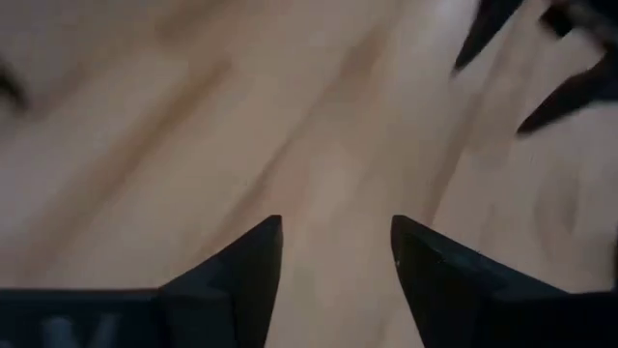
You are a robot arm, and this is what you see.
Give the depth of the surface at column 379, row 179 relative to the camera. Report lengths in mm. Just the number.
272
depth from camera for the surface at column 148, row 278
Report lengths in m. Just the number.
0.194
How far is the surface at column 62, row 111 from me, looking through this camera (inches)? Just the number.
8.3
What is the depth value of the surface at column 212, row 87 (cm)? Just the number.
25.1
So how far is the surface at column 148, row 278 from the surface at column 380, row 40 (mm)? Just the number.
305
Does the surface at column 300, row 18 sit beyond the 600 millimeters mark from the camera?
No.
